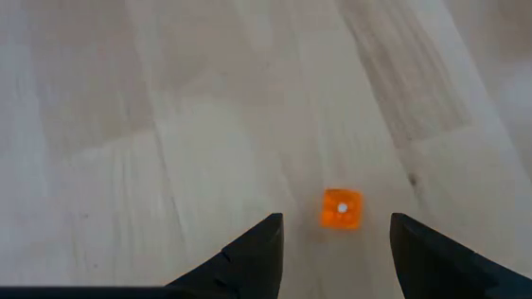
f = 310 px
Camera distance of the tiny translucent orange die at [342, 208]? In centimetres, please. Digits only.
13.6
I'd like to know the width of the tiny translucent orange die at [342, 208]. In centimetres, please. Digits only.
1.8
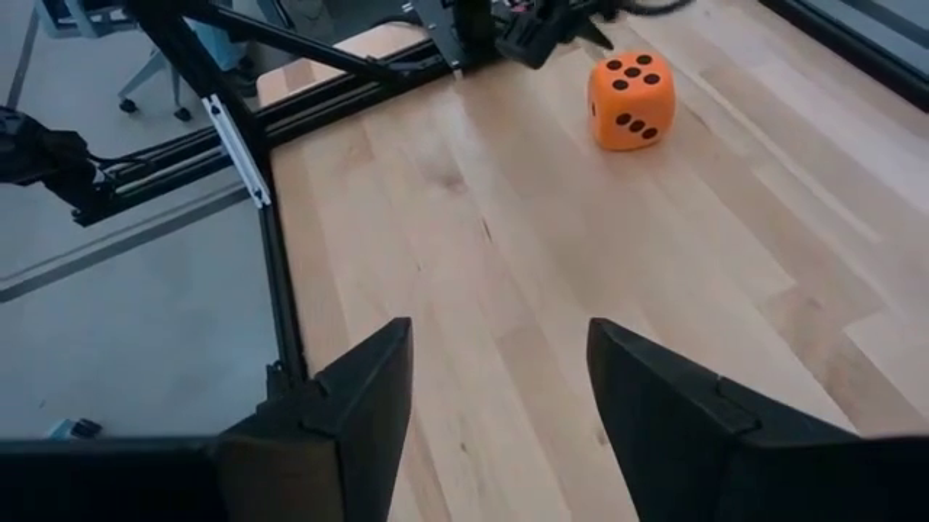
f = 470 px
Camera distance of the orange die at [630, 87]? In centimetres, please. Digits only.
49.8
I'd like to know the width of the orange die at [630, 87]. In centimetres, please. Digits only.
8.6
